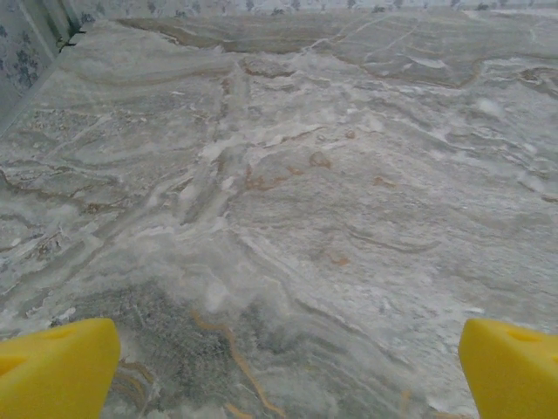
Who's farther from the camera here, the spot at pixel [477, 308] or the spot at pixel [21, 39]? Reply in plain English.
The spot at pixel [21, 39] is further.

Which is at a greater distance from the camera, the spot at pixel [291, 51] or the spot at pixel [120, 384]? Reply in plain English.
Probably the spot at pixel [291, 51].

Taking depth into account, what's the distance between the spot at pixel [367, 350] and the spot at pixel [21, 39]? Roughly is fine. Reply in plain English.
It comes to 45 cm.

If I'm looking through this camera, how far away is the spot at pixel [120, 94]? Roughly is fine. Reply in plain English.
Around 28 cm.

Tell me how far into the scene the spot at pixel [327, 312] sits, measured from the camera. Roughly is fine. Reply in plain English.
Roughly 16 cm.

I need the actual distance from the spot at pixel [291, 51] to the spot at pixel [477, 308], not the on-screen one. Roughly is fine. Reply in plain English.
Roughly 26 cm in a straight line.

